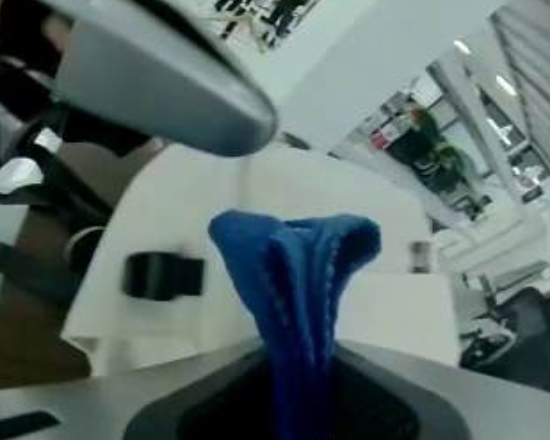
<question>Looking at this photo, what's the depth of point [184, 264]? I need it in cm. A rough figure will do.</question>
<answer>That's 18 cm.</answer>
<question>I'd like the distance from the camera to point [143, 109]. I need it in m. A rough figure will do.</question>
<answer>Point [143, 109] sits about 0.07 m away.</answer>
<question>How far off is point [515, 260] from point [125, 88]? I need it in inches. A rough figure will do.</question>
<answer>231 in or so.</answer>
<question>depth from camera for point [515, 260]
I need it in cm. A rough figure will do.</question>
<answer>Roughly 380 cm.</answer>
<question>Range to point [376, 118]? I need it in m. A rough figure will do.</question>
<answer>Roughly 0.80 m from the viewpoint.</answer>
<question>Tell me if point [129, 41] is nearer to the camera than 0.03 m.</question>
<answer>Nope</answer>
